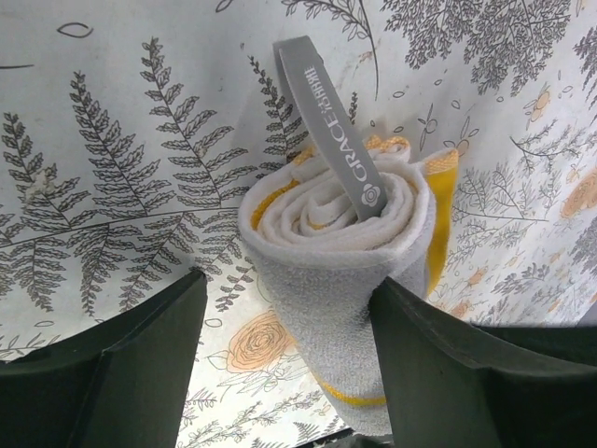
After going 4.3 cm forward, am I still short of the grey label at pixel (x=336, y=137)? No.
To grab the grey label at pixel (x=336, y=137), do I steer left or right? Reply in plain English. To reach the grey label at pixel (x=336, y=137), the hand has to go right.
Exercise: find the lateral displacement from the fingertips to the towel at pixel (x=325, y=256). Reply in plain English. The left-right offset of the towel at pixel (x=325, y=256) with respect to the end effector is 0.012 m right.
